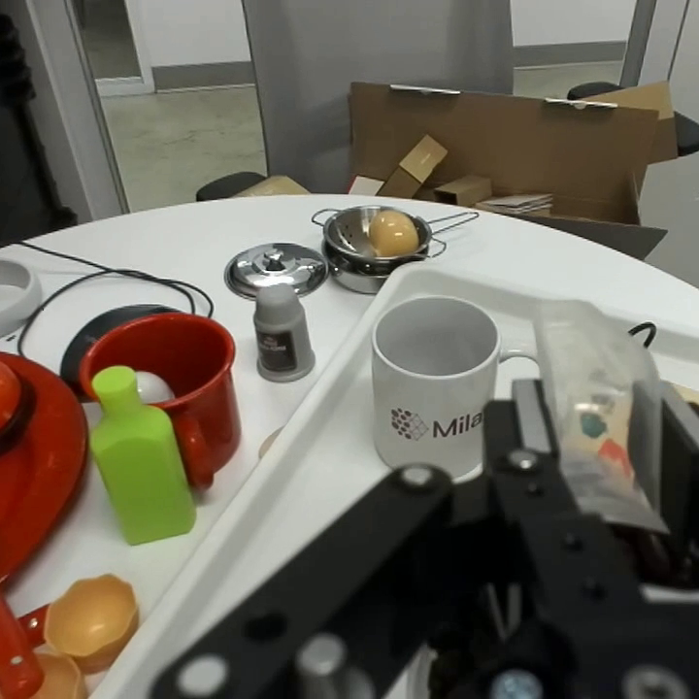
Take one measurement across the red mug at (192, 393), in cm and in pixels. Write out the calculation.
True size: about 10.7 cm
Edges: (115, 327), (240, 434)
Size in pixels = sqrt((240 - 115)^2 + (434 - 327)^2) = 165 px
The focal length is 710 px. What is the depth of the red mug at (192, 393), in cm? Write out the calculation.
Distance = focal length * true size / size in pixels = 710 * 10.7 / 165 = 46.0 cm
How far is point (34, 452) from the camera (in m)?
0.48
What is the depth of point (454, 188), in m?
1.04
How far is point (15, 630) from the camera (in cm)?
35.8
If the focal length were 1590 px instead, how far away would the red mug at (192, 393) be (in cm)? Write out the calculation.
Distance = focal length * true size / size in pixels = 1590 * 10.7 / 165 = 103.1 cm
